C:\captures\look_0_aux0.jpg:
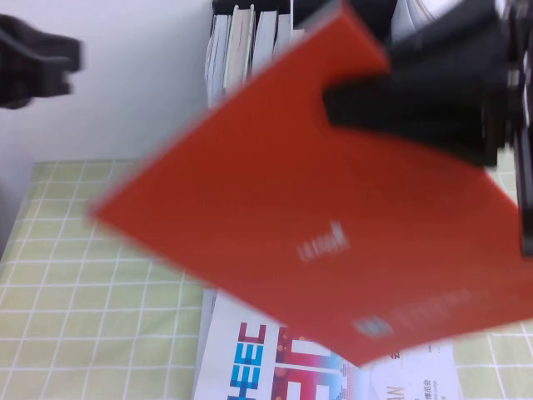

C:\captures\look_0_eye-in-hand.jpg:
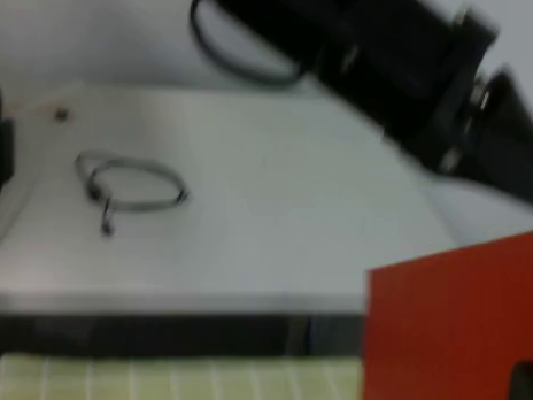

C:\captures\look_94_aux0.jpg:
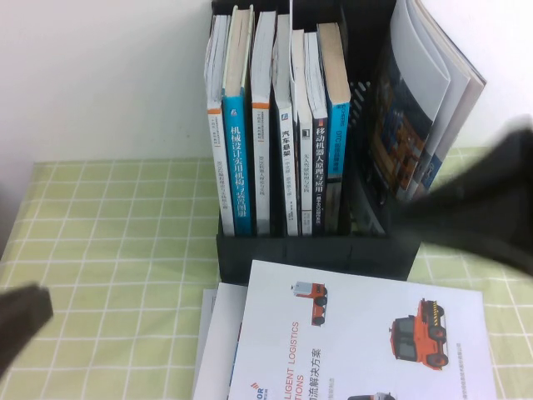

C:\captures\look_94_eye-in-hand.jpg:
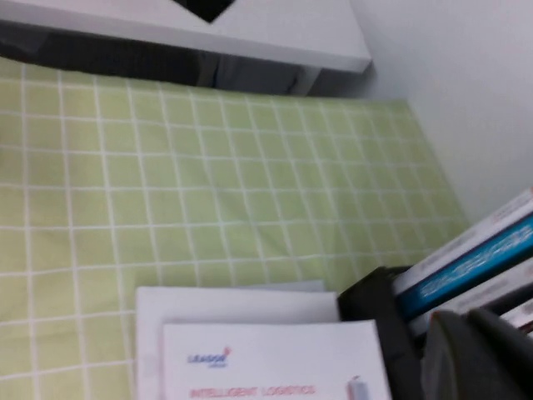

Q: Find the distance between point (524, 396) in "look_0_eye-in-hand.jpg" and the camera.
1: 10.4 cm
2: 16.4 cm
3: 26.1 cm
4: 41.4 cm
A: 1: 10.4 cm
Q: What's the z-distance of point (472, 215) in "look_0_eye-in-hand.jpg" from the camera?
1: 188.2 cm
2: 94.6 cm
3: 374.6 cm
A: 2: 94.6 cm
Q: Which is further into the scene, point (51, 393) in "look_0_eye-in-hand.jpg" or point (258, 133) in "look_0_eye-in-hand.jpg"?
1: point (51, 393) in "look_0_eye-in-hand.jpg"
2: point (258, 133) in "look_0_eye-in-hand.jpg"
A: 2: point (258, 133) in "look_0_eye-in-hand.jpg"
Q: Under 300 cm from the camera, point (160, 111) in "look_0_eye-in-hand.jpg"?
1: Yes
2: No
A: 1: Yes
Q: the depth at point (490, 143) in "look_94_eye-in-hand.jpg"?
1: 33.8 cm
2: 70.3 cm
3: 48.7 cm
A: 2: 70.3 cm
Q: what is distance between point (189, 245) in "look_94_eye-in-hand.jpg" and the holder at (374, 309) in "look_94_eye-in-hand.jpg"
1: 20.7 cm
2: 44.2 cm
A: 1: 20.7 cm
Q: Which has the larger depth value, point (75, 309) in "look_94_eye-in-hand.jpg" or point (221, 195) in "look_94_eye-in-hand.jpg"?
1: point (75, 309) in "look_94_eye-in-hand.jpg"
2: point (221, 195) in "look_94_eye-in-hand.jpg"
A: 2: point (221, 195) in "look_94_eye-in-hand.jpg"
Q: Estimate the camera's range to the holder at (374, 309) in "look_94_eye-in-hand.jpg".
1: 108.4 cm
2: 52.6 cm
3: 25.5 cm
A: 2: 52.6 cm
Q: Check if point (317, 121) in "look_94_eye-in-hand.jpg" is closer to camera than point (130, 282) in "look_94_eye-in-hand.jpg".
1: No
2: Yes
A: 1: No
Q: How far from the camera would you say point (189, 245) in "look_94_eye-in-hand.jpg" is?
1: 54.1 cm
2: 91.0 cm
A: 1: 54.1 cm
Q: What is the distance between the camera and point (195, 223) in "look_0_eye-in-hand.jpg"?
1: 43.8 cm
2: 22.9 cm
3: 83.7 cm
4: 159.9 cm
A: 3: 83.7 cm
